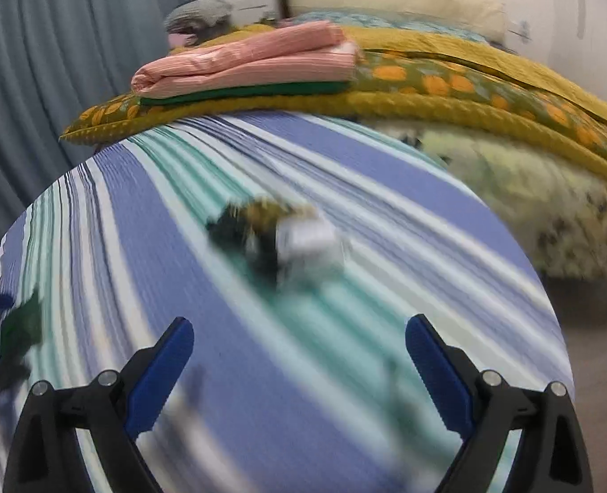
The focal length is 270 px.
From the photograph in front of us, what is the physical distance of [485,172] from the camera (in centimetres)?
32.5

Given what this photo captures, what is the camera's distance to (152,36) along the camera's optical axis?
3.732 ft

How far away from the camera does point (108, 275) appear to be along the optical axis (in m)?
0.177

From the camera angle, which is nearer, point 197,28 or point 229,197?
point 229,197

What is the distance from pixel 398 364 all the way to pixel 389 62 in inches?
16.35

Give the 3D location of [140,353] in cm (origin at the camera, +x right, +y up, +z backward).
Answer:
(-5.8, -3.8, -8.0)

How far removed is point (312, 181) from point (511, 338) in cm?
19.3

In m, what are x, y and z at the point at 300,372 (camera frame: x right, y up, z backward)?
(-0.001, -0.064, -0.128)

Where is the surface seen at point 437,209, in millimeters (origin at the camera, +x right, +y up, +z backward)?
(106, 29, -198)

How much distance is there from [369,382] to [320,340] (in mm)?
34

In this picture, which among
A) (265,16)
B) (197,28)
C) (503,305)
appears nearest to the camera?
(503,305)

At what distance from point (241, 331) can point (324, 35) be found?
0.337 meters

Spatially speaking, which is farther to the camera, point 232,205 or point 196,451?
point 232,205

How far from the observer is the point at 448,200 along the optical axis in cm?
20.4

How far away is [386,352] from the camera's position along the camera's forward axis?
0.432ft

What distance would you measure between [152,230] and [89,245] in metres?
0.077

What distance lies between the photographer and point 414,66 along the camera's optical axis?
0.325 meters

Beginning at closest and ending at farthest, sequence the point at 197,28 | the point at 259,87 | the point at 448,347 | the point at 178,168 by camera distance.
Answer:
the point at 448,347 < the point at 178,168 < the point at 259,87 < the point at 197,28

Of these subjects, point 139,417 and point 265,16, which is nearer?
point 139,417

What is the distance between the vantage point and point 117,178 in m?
0.275

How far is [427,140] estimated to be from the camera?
0.335m

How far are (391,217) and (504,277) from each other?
9.6 centimetres

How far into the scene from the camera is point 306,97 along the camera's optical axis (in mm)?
339
